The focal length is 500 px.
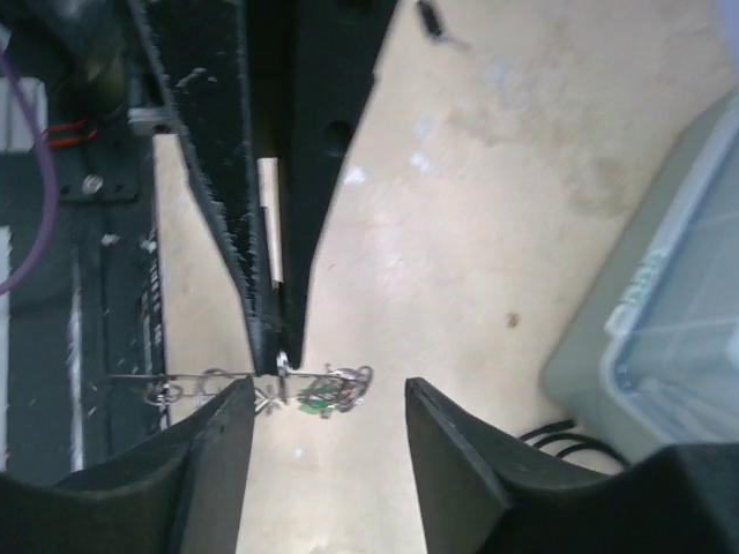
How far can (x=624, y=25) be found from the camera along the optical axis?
63.4 centimetres

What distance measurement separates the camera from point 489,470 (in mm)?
77

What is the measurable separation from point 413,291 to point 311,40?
36.8 cm

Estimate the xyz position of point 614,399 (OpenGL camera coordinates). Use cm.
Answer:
(17.5, -8.8, -36.8)

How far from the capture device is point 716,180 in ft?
1.442

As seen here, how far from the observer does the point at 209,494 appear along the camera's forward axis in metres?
0.089

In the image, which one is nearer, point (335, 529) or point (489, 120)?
point (335, 529)

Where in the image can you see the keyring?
(184, 377)

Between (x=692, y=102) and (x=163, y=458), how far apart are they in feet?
2.409

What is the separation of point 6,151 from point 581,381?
501 millimetres

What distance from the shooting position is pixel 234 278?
0.145m

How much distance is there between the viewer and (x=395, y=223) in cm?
47.7

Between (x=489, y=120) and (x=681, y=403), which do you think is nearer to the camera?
(x=681, y=403)

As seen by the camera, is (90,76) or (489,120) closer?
(90,76)

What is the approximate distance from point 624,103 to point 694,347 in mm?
380

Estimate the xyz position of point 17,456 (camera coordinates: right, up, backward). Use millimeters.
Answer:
(-253, -129, -339)

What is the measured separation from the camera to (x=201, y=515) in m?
0.084

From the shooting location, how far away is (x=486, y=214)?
50.7cm
